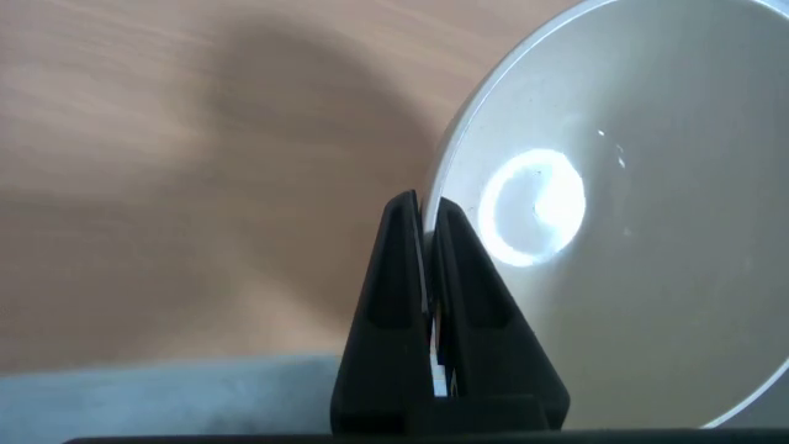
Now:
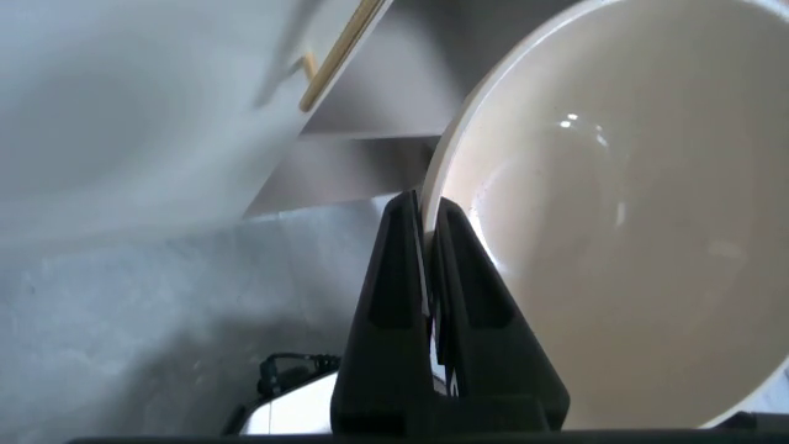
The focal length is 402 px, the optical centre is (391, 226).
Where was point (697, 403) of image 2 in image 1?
moved
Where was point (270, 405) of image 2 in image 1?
out of view
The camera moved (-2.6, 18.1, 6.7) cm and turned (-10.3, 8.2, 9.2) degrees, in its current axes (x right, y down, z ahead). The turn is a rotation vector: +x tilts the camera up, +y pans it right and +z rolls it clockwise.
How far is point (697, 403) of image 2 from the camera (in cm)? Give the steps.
Same point in image 1: it moved, so can't triangulate
Depth by eye ≈ 13.6 cm
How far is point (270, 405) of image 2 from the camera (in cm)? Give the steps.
Same point in image 1: out of view, so can't triangulate
Depth by eye ≈ 54.2 cm
